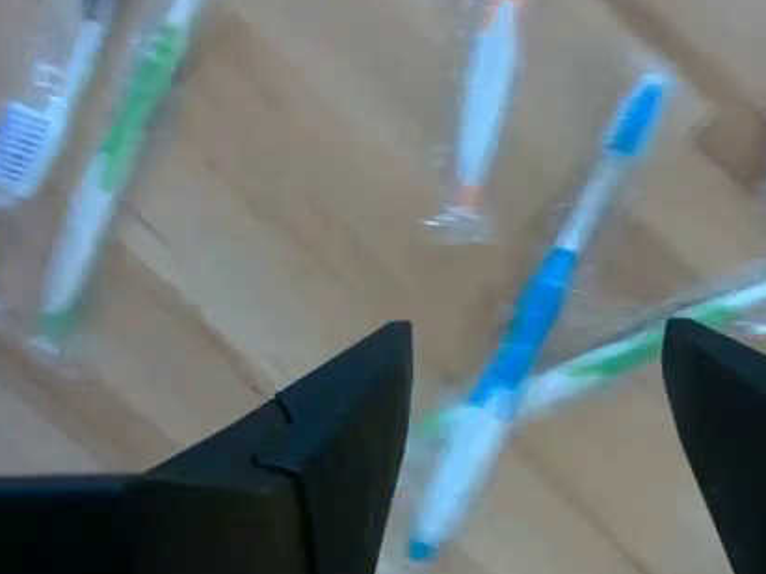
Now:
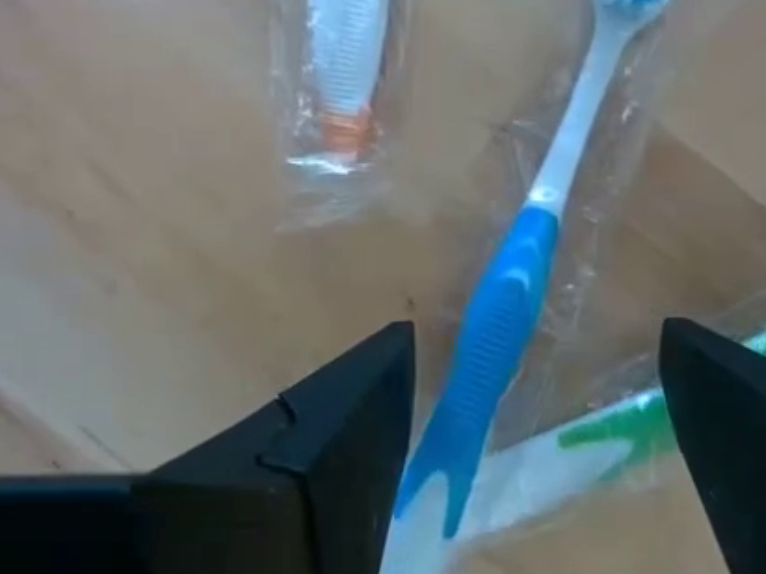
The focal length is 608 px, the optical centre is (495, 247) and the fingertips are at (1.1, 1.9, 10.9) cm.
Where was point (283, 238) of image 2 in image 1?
[422, 251]
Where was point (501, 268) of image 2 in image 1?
[541, 279]
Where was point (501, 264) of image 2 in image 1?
[541, 277]
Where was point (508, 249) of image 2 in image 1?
[546, 269]
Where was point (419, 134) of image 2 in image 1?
[504, 202]
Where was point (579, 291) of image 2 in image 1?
[580, 292]
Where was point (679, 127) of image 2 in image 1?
[642, 212]
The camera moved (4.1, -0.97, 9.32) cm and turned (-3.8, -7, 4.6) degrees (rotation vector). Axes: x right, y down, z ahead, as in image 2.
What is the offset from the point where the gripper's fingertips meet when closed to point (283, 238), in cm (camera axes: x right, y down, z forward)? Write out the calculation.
Match in image 1: (422, 251)
Lens distortion: small
With the camera's turn undone = (422, 251) rotated by (3.8, 7, -4.6) degrees = (495, 214)
Shift in x = 495 - 283 = 212 px
Pixels from centre = 495 - 495 = 0 px
Depth = (focal length · move right - pixels from centre · move ahead) / shift = (608 · 4.1 - 0 · 9.32) / 212 = (2492.8 - 0) / 212 = 2492.8 / 212 = 11.8 cm
Right of the camera = (x - centre x) · depth / focal length = (283 - 495) · 11.8 / 608 = -4.1 cm
Down from the camera = (y - centre y) · depth / focal length = (238 - 247) · 11.8 / 608 = -0.2 cm
Offset = (right, down, depth) - fingertips = (-4.1, -0.2, 11.8) - (1.1, 1.9, 10.9) = (-5.2, -2.1, 0.9) cm
Would closing now pinch that exact spot? no
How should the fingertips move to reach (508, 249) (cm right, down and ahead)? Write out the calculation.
Match in image 1: (546, 269)
Lens distortion: small
With the camera's turn undone = (546, 269) rotated by (3.8, 7, -4.6) degrees = (622, 221)
Shift in x = 622 - 508 = 114 px
Pixels from centre = 622 - 495 = 127 px
Depth = (focal length · move right - pixels from centre · move ahead) / shift = (608 · 4.1 - 127 · 9.32) / 114 = (2492.8 - 1183.64) / 114 = 1309.16 / 114 = 11.5 cm
Right of the camera = (x - centre x) · depth / focal length = (508 - 495) · 11.5 / 608 = 0.2 cm
Down from the camera = (y - centre y) · depth / focal length = (249 - 247) · 11.5 / 608 = 0.0 cm
Offset = (right, down, depth) - fingertips = (0.2, 0.0, 11.5) - (1.1, 1.9, 10.9) = (-0.9, -1.9, 0.6) cm
Would closing now pinch that exact spot? maybe
